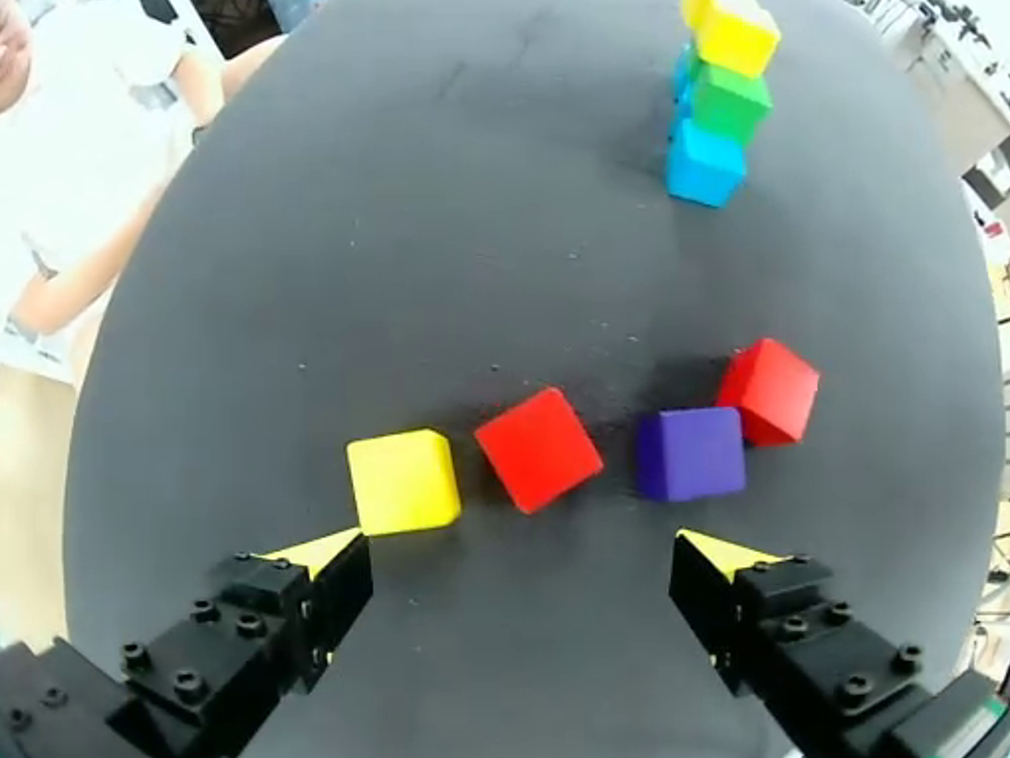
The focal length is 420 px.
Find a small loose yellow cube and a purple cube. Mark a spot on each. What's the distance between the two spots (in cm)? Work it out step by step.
Small loose yellow cube: pixel (403, 483), depth ≈ 12.4 cm
Purple cube: pixel (693, 457), depth ≈ 12.8 cm
Offset across the image ≈ 9.3 cm
Depth offset = 12.8 − 12.4 = 0.4 cm
Total distance = √(offset across the image² + depth offset²) = √(9.3² + 0.4²) = 9.3 cm
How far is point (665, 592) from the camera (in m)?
0.15
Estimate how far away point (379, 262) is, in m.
0.17
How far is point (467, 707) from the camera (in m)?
0.13
